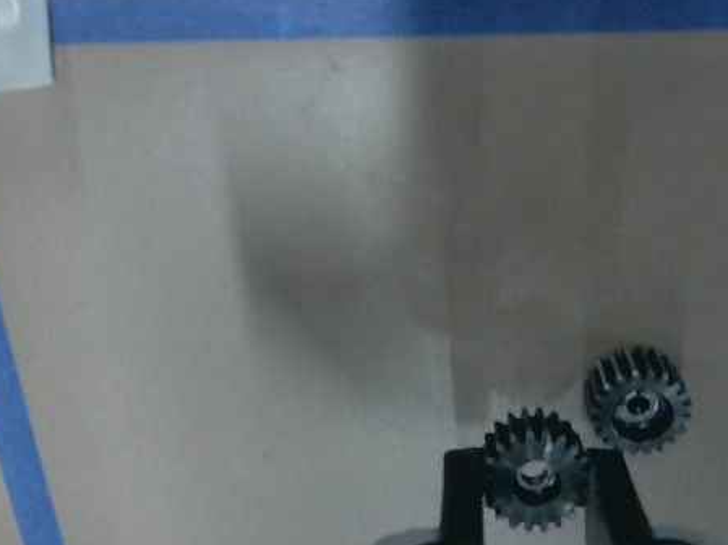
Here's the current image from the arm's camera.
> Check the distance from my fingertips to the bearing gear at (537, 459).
1.3 cm in a straight line.
